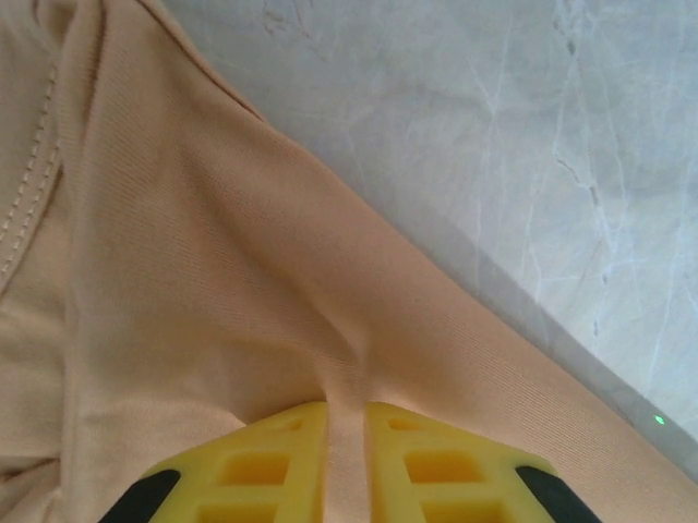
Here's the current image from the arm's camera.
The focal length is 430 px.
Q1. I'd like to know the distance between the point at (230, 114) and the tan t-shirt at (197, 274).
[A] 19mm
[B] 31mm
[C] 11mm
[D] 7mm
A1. [B]

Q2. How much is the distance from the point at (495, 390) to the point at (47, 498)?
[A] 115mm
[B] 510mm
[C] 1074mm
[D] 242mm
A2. [A]

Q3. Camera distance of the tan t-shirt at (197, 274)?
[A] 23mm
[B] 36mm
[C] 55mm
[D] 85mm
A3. [D]

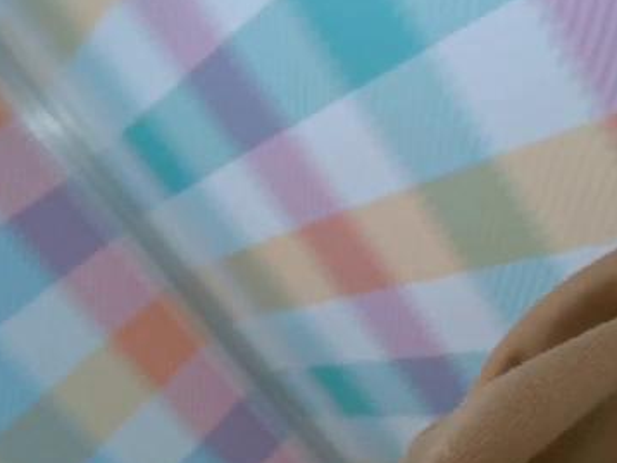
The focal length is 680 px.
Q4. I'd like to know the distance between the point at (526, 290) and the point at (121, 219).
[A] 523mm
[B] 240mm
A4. [A]

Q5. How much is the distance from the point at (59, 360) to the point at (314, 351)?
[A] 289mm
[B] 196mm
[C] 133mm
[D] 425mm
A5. [A]

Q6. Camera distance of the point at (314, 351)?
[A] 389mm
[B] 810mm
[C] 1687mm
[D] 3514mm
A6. [B]

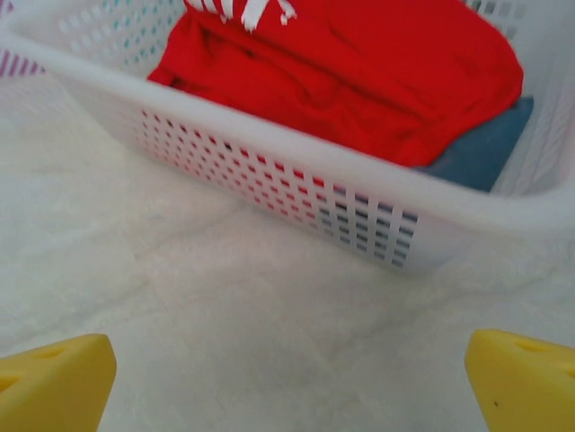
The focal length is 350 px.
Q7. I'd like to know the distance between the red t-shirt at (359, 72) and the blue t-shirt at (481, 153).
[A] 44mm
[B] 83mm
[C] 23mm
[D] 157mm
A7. [B]

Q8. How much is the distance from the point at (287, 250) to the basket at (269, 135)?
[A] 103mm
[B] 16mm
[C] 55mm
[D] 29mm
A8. [A]

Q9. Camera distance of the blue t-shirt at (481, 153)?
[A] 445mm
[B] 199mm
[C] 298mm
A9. [B]

